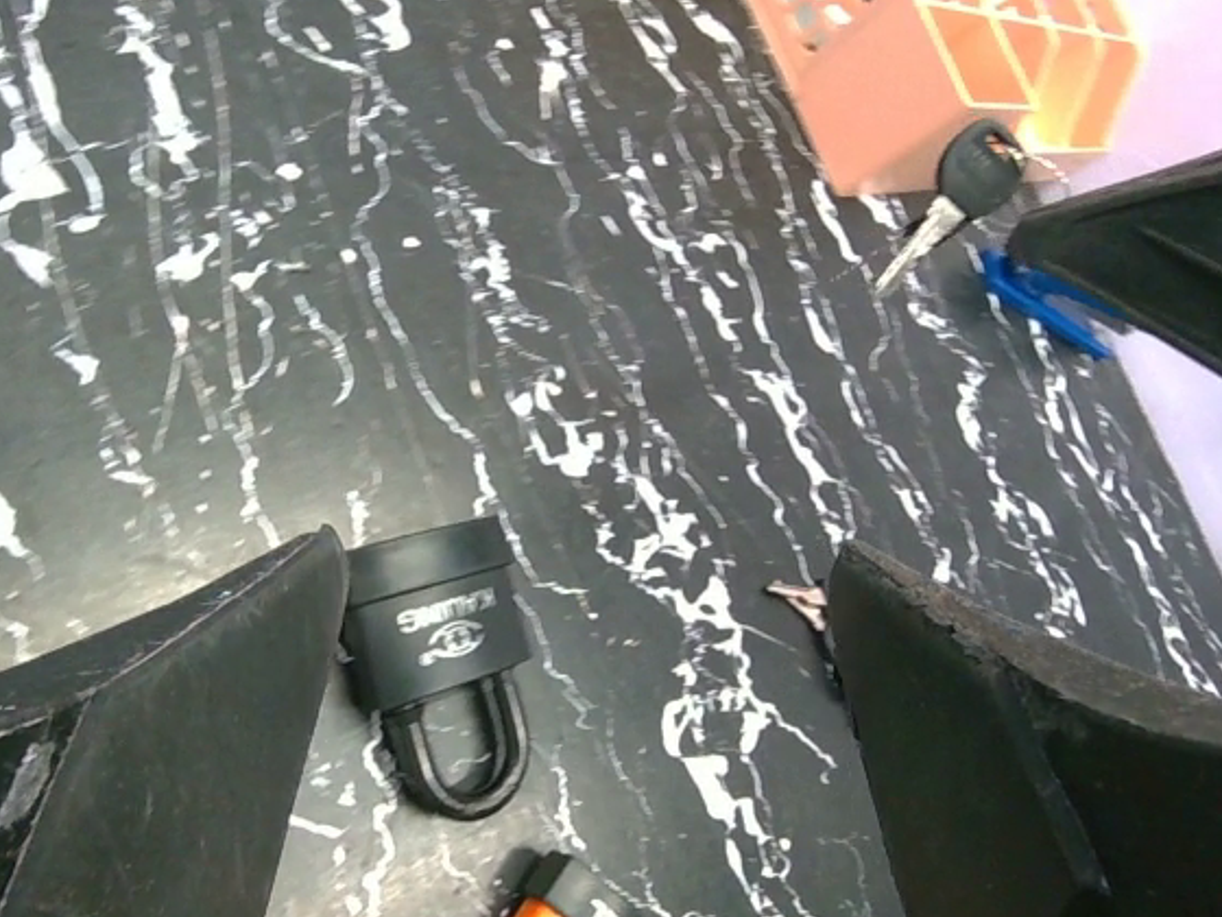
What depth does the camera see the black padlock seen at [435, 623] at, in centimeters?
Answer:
Looks like 25.2 centimeters.
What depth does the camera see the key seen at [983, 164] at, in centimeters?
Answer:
Looks like 26.5 centimeters.
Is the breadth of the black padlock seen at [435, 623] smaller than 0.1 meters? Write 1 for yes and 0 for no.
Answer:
1
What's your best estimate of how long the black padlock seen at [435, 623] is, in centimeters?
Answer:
I'd say 8.5 centimeters.
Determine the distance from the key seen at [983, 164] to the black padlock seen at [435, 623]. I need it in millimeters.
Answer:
Close to 219 millimeters.
